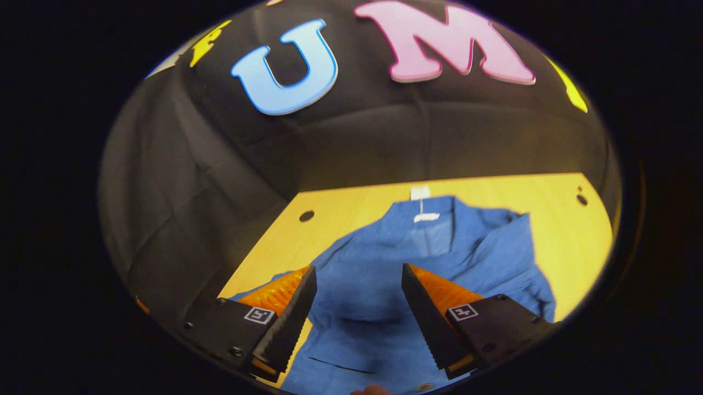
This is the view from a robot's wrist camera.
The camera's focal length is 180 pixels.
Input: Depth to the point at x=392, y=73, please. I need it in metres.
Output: 0.256 m
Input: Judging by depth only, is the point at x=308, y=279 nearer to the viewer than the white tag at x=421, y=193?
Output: Yes
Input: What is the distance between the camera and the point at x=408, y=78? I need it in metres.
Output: 0.255 m
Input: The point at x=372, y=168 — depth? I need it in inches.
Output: 18.7 in
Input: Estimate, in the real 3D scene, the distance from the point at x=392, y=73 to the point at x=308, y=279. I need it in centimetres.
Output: 40.5 cm
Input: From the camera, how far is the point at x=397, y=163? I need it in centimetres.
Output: 44.0 cm
